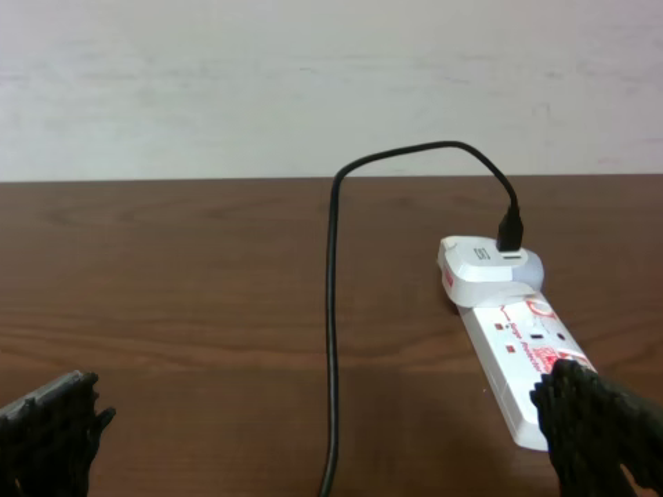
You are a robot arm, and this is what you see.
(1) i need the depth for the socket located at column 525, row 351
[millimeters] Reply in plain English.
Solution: From the lens, the socket located at column 525, row 351 is about 306 millimeters away.
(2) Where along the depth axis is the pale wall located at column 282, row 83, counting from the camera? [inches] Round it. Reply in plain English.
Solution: The camera sees the pale wall located at column 282, row 83 at a depth of 22 inches.
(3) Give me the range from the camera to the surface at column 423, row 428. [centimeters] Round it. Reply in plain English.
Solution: The depth of the surface at column 423, row 428 is 28 centimeters.
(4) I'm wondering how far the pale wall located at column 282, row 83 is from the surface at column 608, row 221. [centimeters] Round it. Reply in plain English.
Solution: A straight line from the surface at column 608, row 221 to the pale wall located at column 282, row 83 would be 41 centimeters long.
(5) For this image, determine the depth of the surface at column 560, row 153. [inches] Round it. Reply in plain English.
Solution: Measured from the camera, the surface at column 560, row 153 is 24 inches away.
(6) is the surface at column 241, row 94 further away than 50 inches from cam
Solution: nope
